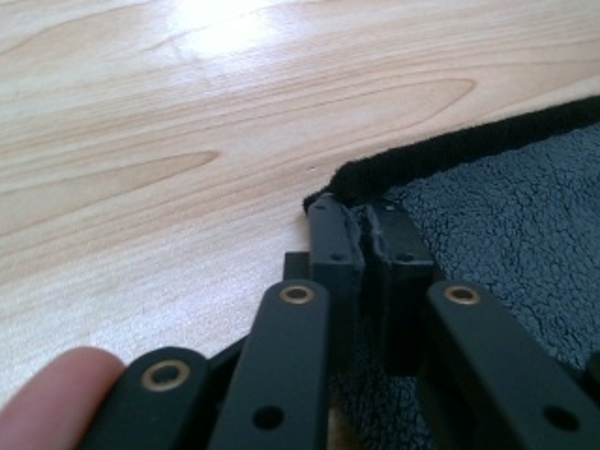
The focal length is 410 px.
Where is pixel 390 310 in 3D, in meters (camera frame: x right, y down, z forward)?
(0.018, 0.017, 0.078)

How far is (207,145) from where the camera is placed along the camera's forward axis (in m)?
0.128

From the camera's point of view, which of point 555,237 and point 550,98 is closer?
point 555,237

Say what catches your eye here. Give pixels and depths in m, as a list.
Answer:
- towel [552, 216]: 0.115 m

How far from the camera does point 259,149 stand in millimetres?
129

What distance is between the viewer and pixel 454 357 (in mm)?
60

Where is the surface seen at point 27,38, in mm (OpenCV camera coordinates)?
(-90, -62, 136)

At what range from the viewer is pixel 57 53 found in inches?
5.33

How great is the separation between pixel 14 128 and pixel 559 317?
0.160 meters

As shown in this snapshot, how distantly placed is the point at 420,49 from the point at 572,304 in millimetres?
106

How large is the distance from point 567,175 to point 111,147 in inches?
5.55

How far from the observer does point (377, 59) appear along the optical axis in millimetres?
150

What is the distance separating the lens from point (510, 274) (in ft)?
0.339

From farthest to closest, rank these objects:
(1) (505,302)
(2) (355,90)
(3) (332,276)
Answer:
1. (2) (355,90)
2. (1) (505,302)
3. (3) (332,276)

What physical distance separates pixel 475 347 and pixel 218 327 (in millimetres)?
68

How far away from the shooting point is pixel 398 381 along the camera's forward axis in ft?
0.295

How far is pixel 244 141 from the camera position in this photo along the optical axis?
130mm

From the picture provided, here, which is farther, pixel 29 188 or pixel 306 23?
pixel 306 23
